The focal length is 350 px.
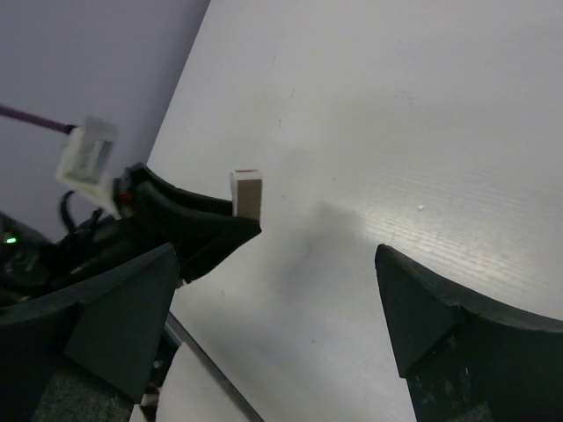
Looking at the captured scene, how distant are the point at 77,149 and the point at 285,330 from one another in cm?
27.4

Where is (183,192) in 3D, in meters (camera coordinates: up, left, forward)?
(0.016, 0.102, 0.333)

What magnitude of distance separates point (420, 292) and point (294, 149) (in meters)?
0.368

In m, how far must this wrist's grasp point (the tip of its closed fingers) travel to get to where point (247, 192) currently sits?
0.174

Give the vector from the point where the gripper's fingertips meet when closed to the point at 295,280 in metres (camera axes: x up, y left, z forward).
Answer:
(-0.063, -0.013, 0.249)

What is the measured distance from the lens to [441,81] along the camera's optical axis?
0.336 metres

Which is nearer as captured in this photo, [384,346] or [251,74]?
[384,346]

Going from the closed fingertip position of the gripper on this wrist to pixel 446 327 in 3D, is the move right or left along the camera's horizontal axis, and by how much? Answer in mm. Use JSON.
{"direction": "right", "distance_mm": 44}

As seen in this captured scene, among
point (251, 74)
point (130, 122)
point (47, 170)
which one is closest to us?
point (251, 74)

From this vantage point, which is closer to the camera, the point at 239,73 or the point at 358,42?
the point at 358,42

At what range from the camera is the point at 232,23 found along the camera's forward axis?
0.640m

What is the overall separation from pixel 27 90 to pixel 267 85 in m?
0.448

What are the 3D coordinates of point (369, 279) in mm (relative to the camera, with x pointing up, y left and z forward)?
(-69, -78, 336)

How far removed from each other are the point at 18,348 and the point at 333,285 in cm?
31.9

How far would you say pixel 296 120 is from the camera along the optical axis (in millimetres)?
461

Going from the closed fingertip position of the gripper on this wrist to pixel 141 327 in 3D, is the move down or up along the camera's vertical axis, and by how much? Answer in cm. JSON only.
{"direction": "down", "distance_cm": 2.0}

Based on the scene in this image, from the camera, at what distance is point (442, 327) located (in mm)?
84

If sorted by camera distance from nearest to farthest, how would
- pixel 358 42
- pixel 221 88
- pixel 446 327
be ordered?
pixel 446 327 → pixel 358 42 → pixel 221 88

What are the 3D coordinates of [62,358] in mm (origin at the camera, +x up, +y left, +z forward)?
(-33, 49, 74)

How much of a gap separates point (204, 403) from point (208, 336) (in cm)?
8.3

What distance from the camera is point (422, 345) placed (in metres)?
0.097

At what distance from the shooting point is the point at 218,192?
1.770 feet

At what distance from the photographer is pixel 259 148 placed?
49.8cm

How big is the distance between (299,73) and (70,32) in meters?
0.466

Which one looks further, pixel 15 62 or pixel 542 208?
pixel 15 62

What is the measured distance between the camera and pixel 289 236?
0.419 metres

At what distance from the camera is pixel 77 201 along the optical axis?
0.711 meters
